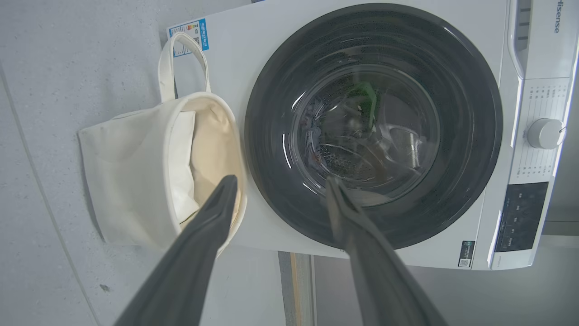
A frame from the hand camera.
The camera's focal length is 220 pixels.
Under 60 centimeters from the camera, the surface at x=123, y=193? yes
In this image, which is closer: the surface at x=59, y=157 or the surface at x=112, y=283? the surface at x=59, y=157
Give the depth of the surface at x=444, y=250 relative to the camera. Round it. 46 centimeters
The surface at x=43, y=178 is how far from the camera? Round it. 36 centimeters
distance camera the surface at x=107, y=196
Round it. 36 centimeters
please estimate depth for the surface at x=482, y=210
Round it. 43 centimeters
